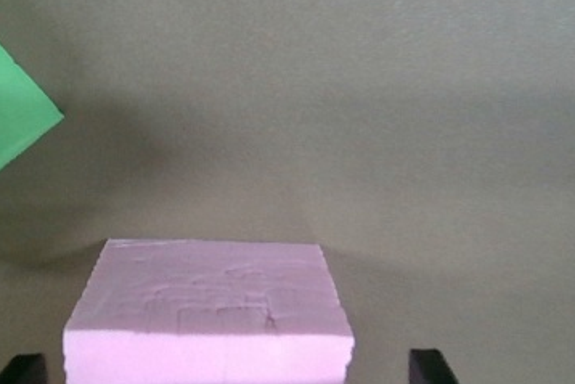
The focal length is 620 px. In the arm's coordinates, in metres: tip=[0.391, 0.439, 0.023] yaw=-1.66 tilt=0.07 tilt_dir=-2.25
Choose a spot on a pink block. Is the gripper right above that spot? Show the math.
Pink block: at (207, 351)
Going straight down, the gripper lands at: (229, 363)
Gap right in the picture ~ -0.004 m
Gap up in the picture ~ 0.022 m
Picture right, in the arm's axes = (cos(yaw), sin(yaw)) = (cos(-1.66), sin(-1.66)) = (-0.089, -0.996)
Picture up, in the arm's axes = (-sin(yaw), cos(yaw)) = (0.996, -0.089)
Move = gap right * picture right + gap up * picture up = -0.004 * (-0.089, -0.996) + 0.022 * (0.996, -0.089) = (0.022, 0.002) m
New position = tip + move = (0.391, 0.439) + (0.022, 0.002) = (0.413, 0.441) m
Length of the move = sqrt(0.022**2 + 0.002**2) = 0.022 m
Lined up (within 0.02 m)? 0.022 >= 0.02, so no
